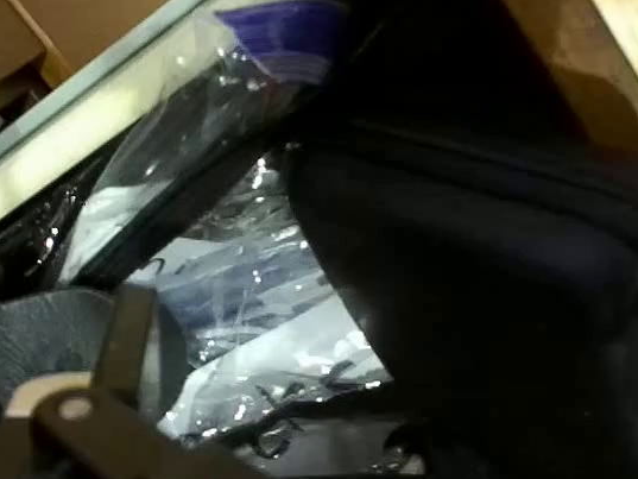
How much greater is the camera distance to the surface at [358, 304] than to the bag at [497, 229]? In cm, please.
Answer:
6.9
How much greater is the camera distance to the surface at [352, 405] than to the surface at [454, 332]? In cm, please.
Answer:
9.8
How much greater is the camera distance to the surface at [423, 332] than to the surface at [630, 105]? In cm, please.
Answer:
3.5
